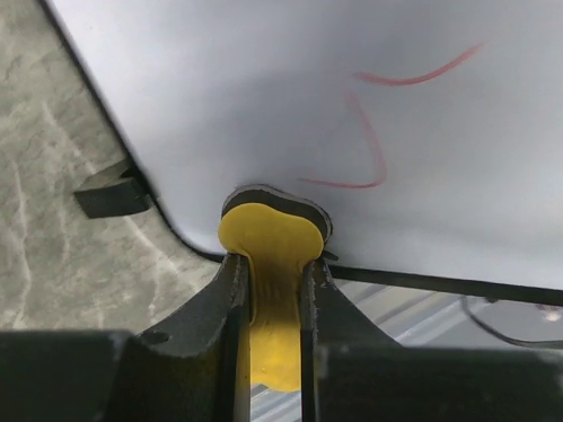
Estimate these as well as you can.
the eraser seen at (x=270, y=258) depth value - 13.5 cm
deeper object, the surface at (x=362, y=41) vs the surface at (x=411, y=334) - The surface at (x=411, y=334)
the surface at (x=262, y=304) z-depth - 13.8 cm
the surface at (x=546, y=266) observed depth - 15.0 cm
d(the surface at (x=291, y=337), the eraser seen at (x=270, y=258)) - 2.7 cm
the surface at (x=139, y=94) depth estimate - 17.0 cm
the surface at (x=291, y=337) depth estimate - 14.1 cm
